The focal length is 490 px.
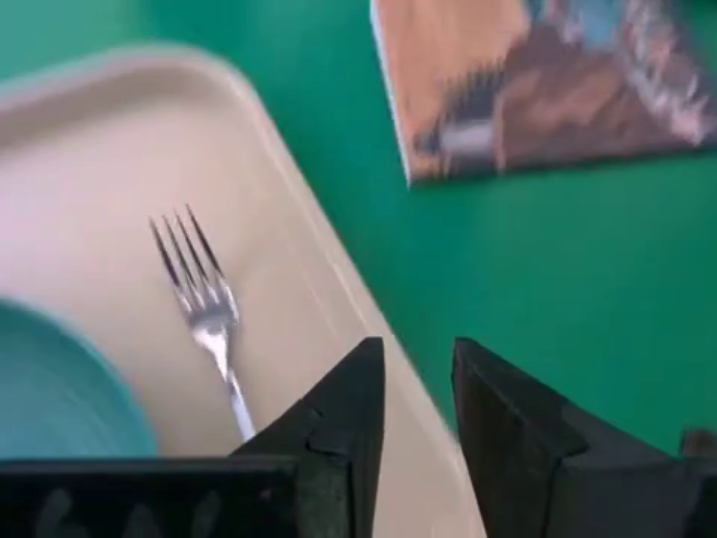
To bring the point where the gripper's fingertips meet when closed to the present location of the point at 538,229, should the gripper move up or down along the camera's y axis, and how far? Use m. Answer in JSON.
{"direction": "up", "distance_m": 0.046}

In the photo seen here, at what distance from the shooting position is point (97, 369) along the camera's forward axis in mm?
215

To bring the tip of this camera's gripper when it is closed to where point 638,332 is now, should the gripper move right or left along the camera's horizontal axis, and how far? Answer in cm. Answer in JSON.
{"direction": "right", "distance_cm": 15.8}

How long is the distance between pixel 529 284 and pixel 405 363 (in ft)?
0.332

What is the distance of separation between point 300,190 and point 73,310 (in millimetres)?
143

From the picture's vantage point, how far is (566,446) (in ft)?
0.195

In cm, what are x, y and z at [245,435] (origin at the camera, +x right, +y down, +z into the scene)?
(-5.6, 8.4, 24.3)

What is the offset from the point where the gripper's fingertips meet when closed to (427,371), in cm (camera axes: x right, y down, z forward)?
(2.4, 3.6, 15.5)

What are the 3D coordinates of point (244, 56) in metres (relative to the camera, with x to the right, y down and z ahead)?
(-0.086, -0.160, 0.367)

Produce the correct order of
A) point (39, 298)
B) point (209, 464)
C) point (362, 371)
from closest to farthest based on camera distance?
1. point (209, 464)
2. point (362, 371)
3. point (39, 298)

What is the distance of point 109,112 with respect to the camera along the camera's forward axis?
0.331 metres

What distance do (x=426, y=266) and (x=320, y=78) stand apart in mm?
172

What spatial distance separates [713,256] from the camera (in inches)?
12.51

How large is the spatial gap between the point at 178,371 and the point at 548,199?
257 millimetres

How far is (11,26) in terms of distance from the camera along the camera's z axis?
0.369m

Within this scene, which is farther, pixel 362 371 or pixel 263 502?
pixel 362 371

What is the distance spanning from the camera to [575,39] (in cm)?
40.1

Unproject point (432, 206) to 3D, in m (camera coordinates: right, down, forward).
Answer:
(0.049, -0.041, 0.318)

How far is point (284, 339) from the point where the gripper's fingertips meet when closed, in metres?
0.171

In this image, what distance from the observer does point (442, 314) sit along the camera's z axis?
0.282 meters

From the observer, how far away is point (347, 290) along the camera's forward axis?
274 millimetres

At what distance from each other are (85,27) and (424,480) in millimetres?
399

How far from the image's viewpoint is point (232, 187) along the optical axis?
316 millimetres

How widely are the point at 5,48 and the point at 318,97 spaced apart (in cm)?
23.0

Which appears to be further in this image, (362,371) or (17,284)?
(17,284)

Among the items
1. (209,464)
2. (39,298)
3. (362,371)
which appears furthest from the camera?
(39,298)

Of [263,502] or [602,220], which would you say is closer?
[263,502]
